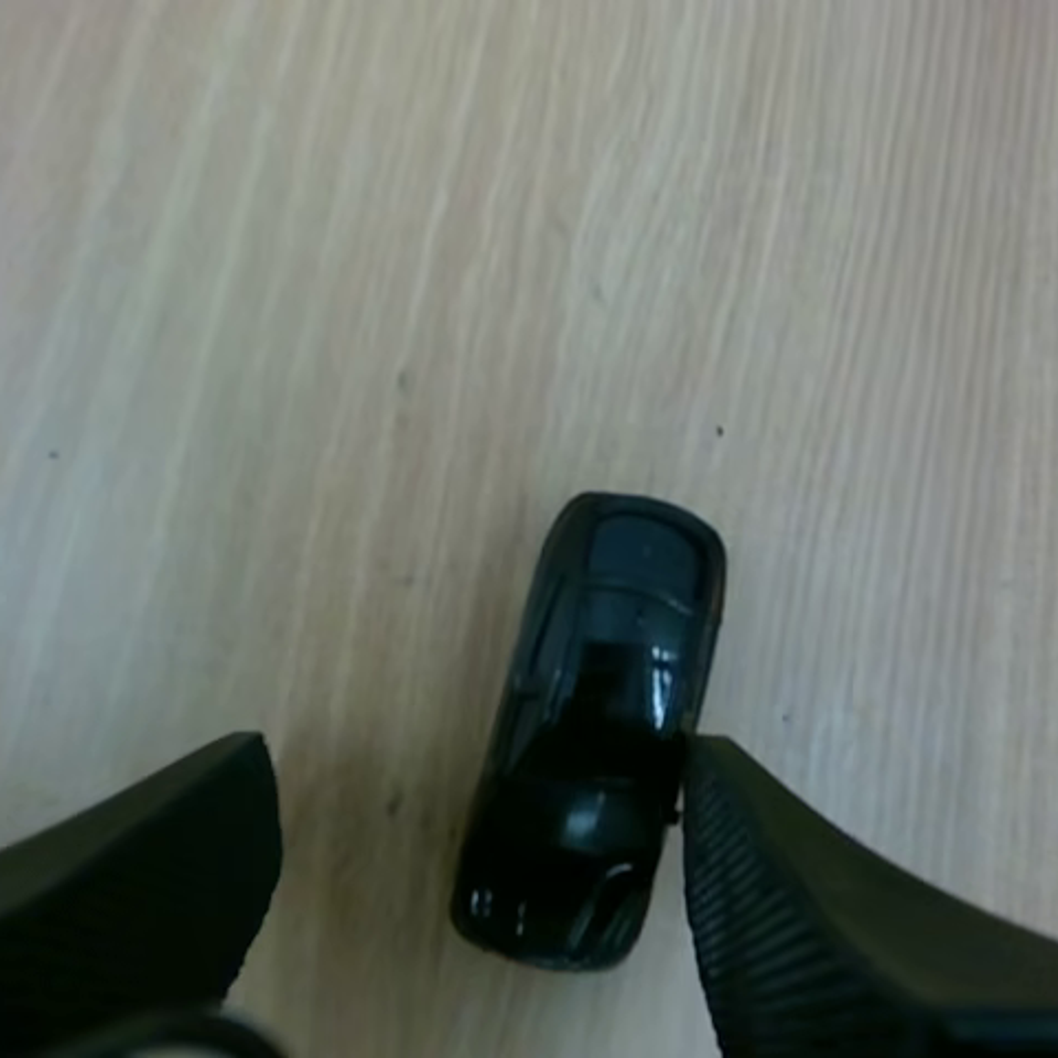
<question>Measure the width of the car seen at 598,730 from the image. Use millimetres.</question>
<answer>Around 26mm</answer>
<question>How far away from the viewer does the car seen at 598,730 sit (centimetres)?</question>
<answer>Around 11.4cm</answer>
